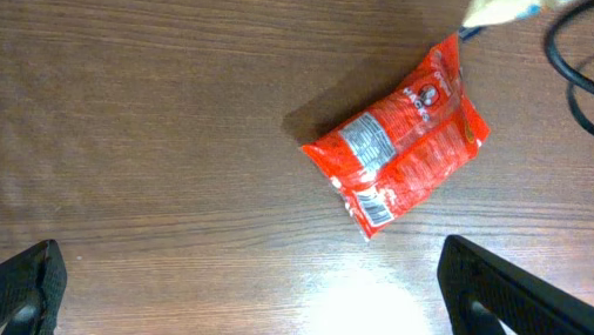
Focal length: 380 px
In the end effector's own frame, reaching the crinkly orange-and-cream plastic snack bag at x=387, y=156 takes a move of 10.9cm to the right, 8.9cm down and 19.8cm forward.
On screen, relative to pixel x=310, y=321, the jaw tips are higher.
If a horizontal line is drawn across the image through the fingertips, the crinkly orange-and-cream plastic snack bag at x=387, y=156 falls above it.
